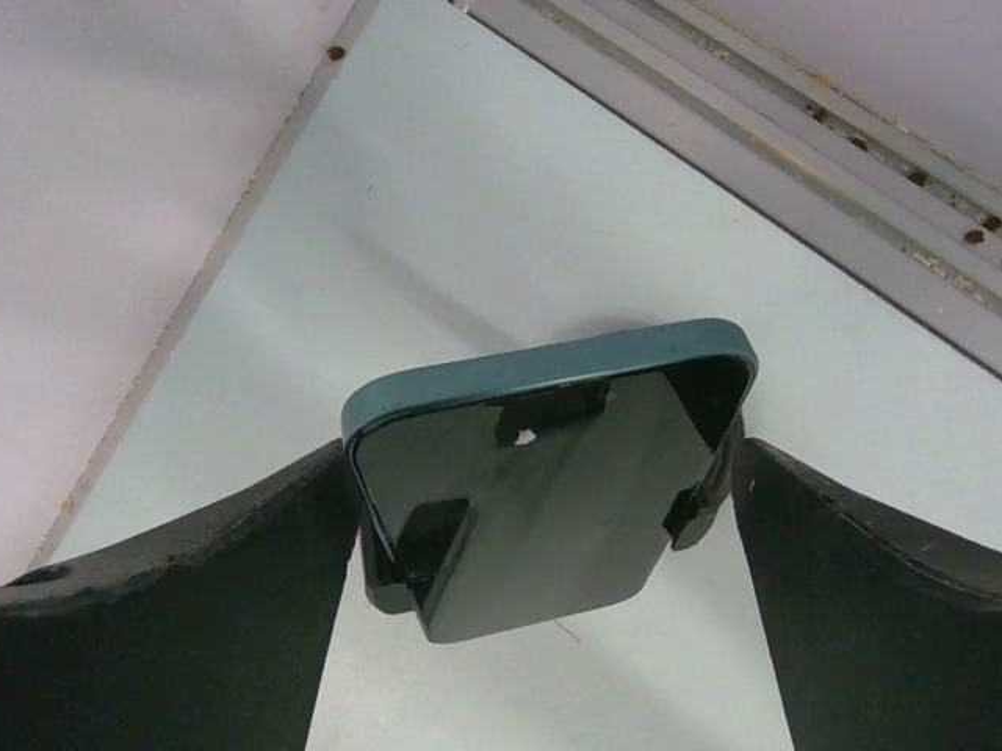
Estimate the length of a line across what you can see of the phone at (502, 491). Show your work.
Real size: about 7.3 cm
Opposite edges: (372, 518), (719, 448)
Size in the image = sqrt((719 - 372)^2 + (518 - 448)^2) = 354 px
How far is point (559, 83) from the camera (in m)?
0.375
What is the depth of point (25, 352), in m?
0.378
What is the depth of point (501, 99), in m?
0.386
